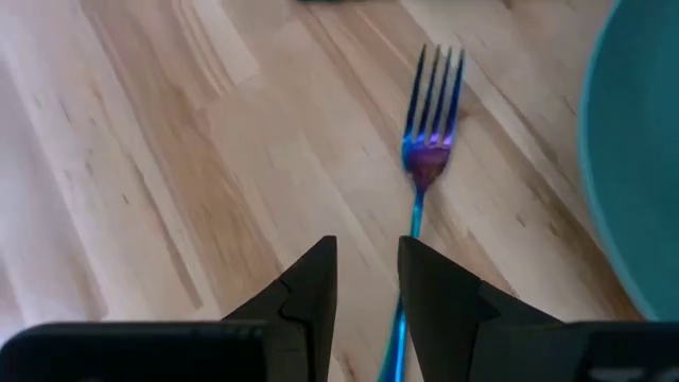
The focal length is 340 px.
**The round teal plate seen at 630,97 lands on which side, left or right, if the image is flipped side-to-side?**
Left.

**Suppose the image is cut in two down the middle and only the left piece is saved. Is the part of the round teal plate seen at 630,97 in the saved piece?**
No.

